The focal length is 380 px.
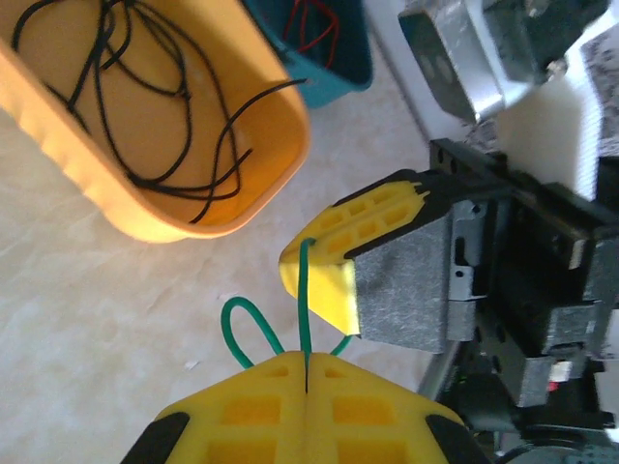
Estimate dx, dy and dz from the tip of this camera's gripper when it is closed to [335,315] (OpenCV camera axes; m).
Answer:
(0.011, -0.005, 0.047)

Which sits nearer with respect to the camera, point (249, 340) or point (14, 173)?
point (14, 173)

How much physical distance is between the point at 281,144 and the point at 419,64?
0.172 m

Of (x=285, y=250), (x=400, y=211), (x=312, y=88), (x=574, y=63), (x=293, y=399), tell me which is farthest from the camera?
(x=312, y=88)

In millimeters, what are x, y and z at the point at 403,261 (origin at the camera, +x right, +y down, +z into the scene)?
(34, 9, 128)

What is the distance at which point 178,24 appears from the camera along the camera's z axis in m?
0.288

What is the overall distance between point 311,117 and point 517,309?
1.055ft

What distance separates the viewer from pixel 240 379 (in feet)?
0.253

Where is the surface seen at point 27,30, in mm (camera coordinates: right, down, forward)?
(-163, -121, 223)

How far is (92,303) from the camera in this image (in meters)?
0.214

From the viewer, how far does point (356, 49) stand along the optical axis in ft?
1.305

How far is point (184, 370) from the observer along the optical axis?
0.790 feet

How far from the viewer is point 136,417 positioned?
0.705 ft

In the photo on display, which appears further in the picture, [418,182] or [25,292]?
[25,292]

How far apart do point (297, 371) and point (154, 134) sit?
0.763ft

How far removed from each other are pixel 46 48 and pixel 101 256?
131mm

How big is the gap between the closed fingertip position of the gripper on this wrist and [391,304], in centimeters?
5.2

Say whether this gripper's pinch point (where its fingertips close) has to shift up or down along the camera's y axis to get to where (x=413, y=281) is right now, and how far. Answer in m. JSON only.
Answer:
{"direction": "up", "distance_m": 0.018}

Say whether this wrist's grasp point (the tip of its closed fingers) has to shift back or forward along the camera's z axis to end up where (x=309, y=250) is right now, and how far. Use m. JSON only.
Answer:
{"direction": "forward", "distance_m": 0.053}

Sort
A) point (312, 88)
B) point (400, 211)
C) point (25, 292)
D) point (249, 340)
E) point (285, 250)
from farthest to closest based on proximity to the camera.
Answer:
point (312, 88)
point (249, 340)
point (25, 292)
point (285, 250)
point (400, 211)

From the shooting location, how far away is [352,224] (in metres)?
0.146

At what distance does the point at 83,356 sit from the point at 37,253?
0.199ft

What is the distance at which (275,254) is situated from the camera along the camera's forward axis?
0.318 metres

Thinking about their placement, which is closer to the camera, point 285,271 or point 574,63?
point 574,63

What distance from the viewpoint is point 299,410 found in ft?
0.215

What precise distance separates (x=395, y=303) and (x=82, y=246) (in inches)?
7.15

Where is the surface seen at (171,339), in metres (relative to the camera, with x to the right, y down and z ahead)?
(-0.083, 0.066, 0.240)
